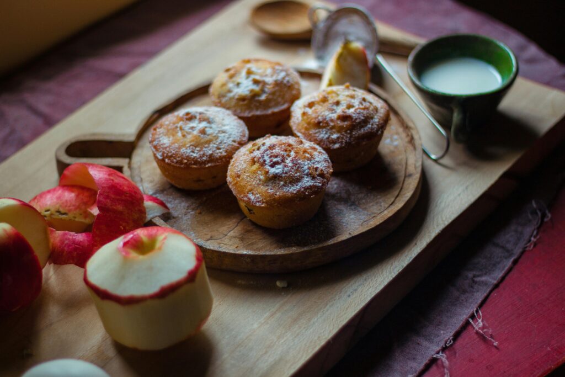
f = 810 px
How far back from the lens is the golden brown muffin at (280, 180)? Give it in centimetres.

It's about 52.9 centimetres away.

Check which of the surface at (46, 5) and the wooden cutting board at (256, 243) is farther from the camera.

The surface at (46, 5).

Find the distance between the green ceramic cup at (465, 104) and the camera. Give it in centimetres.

About 59.2 centimetres.

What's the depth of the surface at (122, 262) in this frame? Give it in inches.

Around 18.2 inches.

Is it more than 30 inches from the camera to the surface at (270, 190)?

No

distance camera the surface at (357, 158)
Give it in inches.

The camera is 22.7 inches from the surface at (357, 158).

